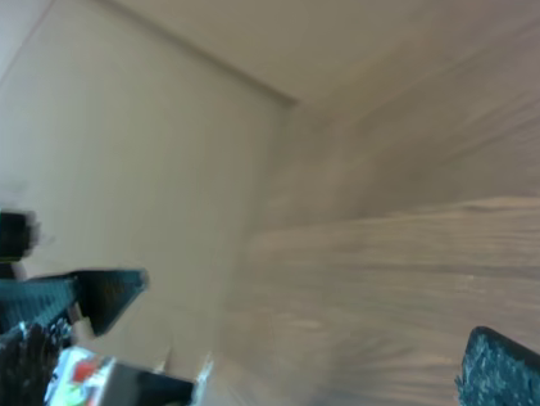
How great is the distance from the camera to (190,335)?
1011mm

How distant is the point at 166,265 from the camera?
1009 millimetres

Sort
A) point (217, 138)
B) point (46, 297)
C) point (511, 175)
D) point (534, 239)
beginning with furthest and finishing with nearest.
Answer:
point (217, 138) → point (511, 175) → point (534, 239) → point (46, 297)

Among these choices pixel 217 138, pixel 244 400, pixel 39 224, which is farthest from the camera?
pixel 217 138

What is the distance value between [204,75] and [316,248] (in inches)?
24.40

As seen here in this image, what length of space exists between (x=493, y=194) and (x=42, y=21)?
1021 millimetres

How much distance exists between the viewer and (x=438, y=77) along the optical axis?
0.578 m

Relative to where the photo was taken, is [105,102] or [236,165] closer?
[105,102]

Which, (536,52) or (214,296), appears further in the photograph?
(214,296)

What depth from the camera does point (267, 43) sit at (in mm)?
919

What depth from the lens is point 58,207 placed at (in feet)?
3.078

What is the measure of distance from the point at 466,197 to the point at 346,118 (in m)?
0.378

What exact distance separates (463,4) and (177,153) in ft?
2.328

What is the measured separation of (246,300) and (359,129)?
0.443 m

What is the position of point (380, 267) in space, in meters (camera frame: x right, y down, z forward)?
(0.143, 0.084, 0.544)

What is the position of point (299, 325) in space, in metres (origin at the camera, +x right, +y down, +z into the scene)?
(0.047, 0.197, 0.678)

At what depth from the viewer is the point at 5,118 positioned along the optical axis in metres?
0.917

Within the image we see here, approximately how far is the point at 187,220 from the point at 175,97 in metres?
0.320

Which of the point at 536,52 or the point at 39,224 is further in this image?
the point at 39,224

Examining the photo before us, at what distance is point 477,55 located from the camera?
1.693 feet

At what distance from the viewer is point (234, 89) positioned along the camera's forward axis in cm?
112.8

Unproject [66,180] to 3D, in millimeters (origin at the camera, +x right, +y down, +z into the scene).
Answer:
(-470, -52, 950)

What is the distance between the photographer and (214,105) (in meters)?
1.104
